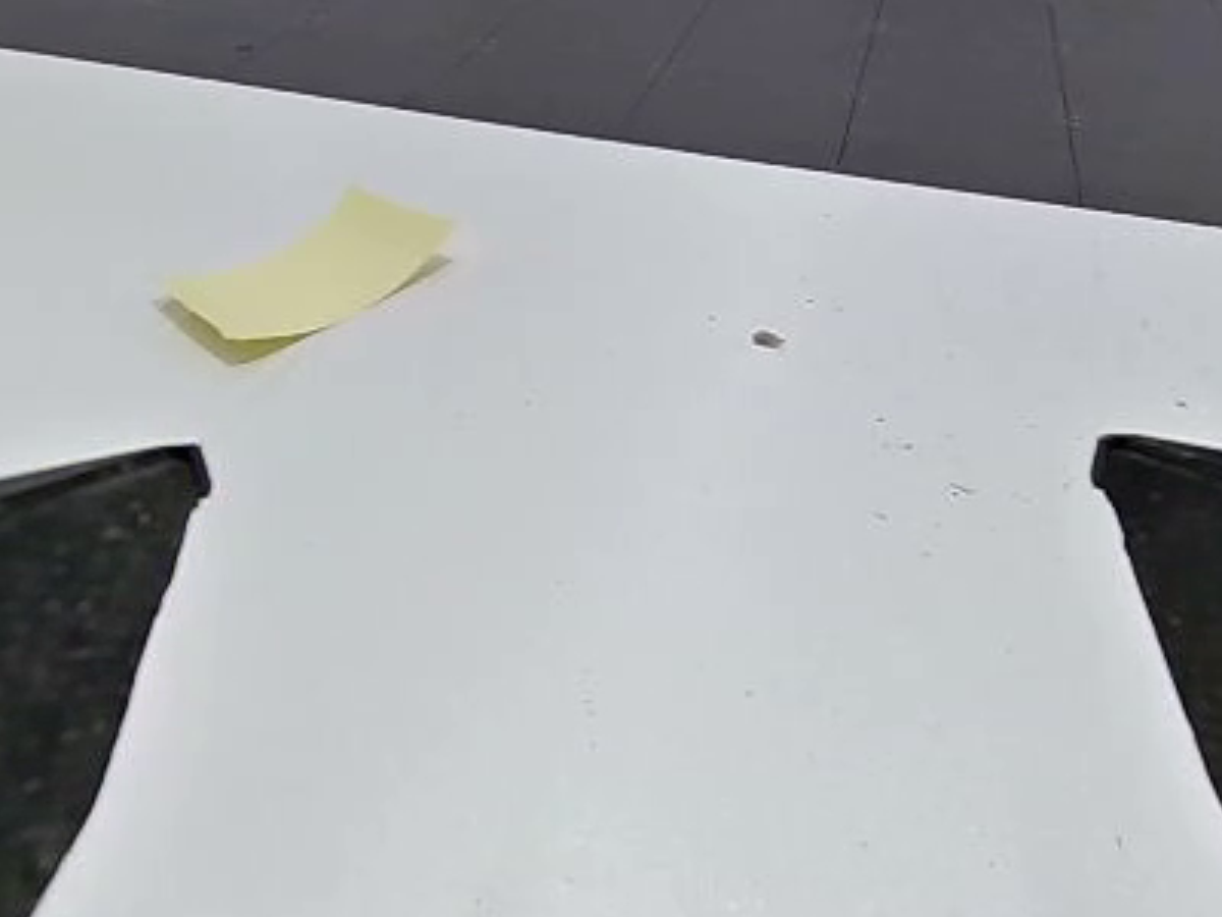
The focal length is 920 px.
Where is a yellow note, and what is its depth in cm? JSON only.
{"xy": [371, 243], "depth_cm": 37.4}
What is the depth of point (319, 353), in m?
0.320
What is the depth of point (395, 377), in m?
0.312
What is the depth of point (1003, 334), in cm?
34.1
